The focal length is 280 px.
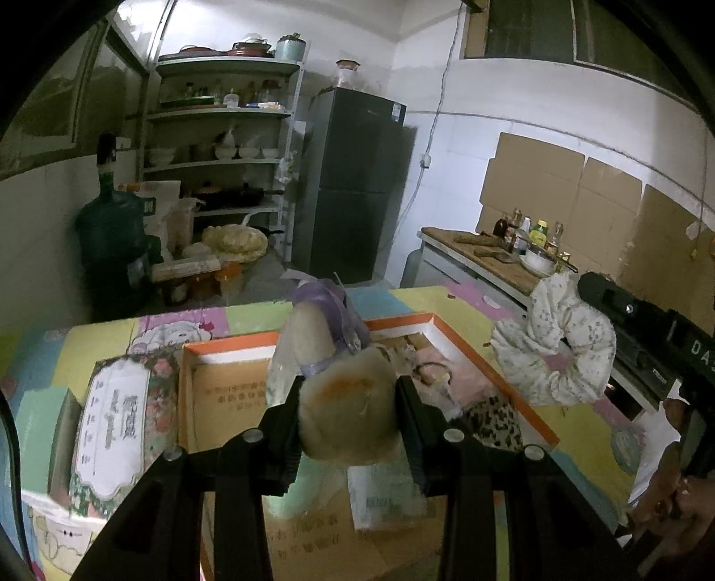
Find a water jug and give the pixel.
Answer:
[112, 237]

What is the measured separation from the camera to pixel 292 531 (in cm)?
13.4

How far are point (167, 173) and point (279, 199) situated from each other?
0.839m

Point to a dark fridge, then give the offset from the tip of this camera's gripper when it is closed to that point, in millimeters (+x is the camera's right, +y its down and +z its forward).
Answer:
(353, 183), offset (-8, -911, 1610)

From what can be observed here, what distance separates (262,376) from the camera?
246 millimetres

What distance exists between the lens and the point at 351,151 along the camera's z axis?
1582 millimetres

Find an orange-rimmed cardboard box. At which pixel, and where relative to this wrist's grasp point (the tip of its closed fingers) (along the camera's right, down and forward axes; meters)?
(456, 347), offset (0.122, 0.008, 0.182)

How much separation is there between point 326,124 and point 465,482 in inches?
72.78

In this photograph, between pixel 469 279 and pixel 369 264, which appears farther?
pixel 369 264

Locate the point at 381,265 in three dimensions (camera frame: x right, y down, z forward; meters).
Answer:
(0.236, -0.402, 2.380)

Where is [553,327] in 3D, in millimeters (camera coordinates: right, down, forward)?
(125, 10, 140)

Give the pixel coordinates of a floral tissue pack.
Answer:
(114,425)

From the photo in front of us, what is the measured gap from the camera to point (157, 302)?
74.8 cm

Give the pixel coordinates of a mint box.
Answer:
[34, 418]

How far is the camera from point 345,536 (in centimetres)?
13.7

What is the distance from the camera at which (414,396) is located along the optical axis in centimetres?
9.8

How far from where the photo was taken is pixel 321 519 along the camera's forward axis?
0.145 m

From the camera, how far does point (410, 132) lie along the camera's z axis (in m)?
1.792

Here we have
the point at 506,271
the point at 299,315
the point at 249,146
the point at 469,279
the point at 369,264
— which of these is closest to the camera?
the point at 299,315

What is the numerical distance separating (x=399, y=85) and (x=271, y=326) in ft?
8.063

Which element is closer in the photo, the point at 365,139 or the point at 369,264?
the point at 365,139

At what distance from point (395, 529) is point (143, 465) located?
0.167 metres

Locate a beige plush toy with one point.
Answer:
(346, 409)
